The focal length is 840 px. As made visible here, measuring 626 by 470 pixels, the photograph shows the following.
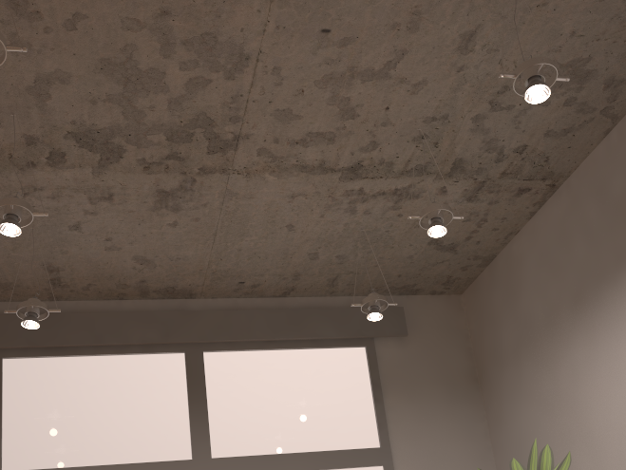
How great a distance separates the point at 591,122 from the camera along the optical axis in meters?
3.55

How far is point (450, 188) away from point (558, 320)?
0.82 metres

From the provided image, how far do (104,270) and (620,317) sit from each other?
8.00 ft

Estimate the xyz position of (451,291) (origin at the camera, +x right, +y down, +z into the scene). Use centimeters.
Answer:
(82, 33, 496)

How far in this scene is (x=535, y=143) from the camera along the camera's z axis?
3.65 metres

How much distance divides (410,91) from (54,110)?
1.29 metres

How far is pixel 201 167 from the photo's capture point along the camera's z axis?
3.50 m

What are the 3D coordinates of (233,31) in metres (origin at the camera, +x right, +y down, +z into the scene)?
(-0.26, -0.65, 2.83)

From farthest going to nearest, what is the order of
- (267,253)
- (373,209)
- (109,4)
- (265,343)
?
(265,343) > (267,253) > (373,209) > (109,4)

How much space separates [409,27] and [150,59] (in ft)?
2.86

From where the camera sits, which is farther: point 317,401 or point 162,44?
point 317,401

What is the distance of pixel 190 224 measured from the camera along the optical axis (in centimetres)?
390

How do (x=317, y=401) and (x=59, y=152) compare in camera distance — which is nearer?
(x=59, y=152)

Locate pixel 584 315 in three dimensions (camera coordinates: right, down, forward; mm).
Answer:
(1223, 362, 3756)

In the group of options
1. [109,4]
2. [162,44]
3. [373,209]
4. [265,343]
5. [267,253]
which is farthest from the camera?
[265,343]

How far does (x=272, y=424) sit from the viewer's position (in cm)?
436

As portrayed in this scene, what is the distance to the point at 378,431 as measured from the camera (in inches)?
176

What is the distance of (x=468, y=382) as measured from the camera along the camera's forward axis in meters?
4.75

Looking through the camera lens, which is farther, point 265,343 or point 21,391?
point 265,343

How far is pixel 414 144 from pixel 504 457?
1.91 metres

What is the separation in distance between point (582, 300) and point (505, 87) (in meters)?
1.10

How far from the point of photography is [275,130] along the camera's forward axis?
3336mm

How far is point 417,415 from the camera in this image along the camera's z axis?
4.58 metres
